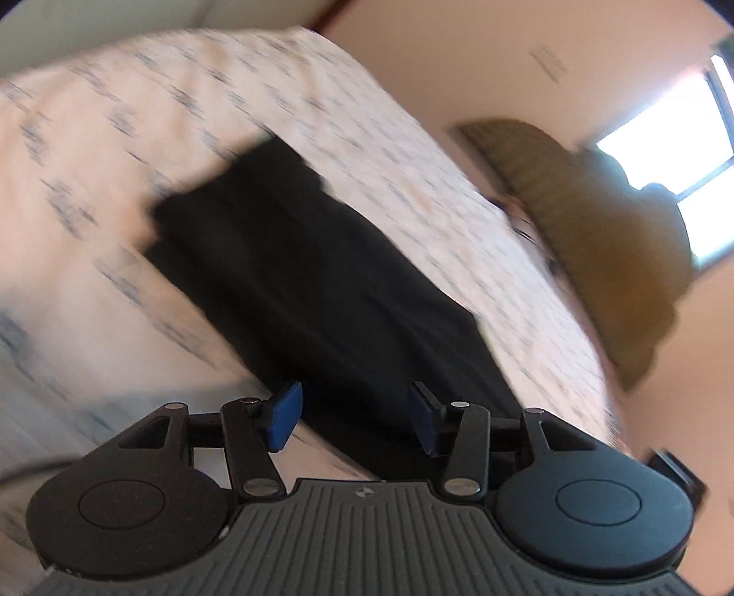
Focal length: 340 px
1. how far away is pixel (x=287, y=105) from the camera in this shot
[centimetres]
About 32.5 cm from the camera.
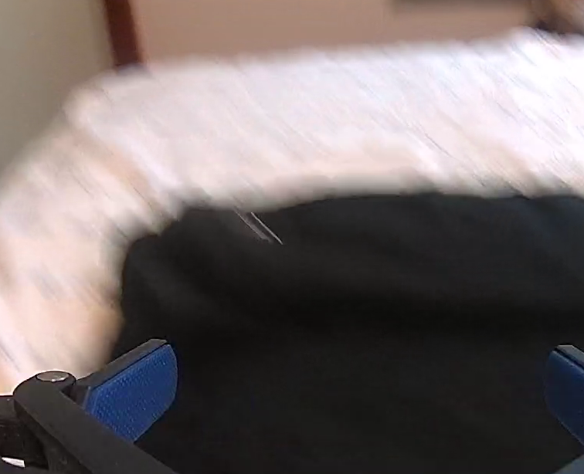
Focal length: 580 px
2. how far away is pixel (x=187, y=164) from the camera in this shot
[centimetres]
About 49.5 cm from the camera.
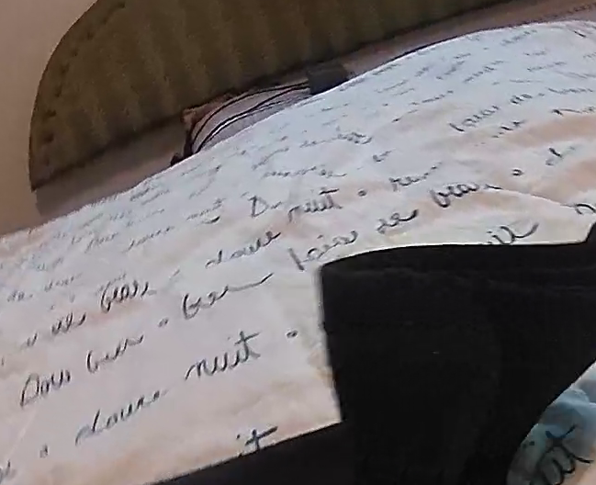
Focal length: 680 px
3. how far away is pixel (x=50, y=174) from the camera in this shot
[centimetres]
About 141.2 cm from the camera.
